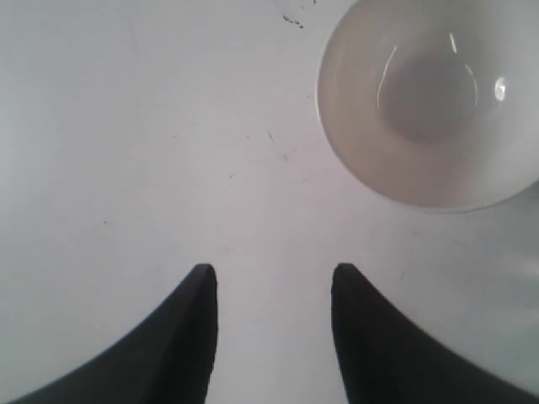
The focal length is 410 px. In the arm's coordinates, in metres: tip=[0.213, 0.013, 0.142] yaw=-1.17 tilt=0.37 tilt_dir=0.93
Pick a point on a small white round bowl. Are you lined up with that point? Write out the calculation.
Small white round bowl: pixel (429, 101)
Where the gripper would land: (312, 226)
Error right in the picture ≈ 0.064 m
Error up in the picture ≈ 0.073 m
Picture right, in the arm's axes = (cos(yaw), sin(yaw)) = (cos(-1.17), sin(-1.17)) = (0.390, -0.921)
Picture up, in the arm's axes = (-sin(yaw), cos(yaw)) = (0.921, 0.390)
Move = error right * picture right + error up * picture up = 0.064 * (0.390, -0.921) + 0.073 * (0.921, 0.390) = (0.092, -0.030) m
New position = tip + move = (0.213, 0.013) + (0.092, -0.030) = (0.305, -0.017) m
Distance to move = sqrt(0.092^2 + (-0.030)^2) = 0.097 m
Lined up (within 0.02 m)? 0.097 >= 0.02, so no
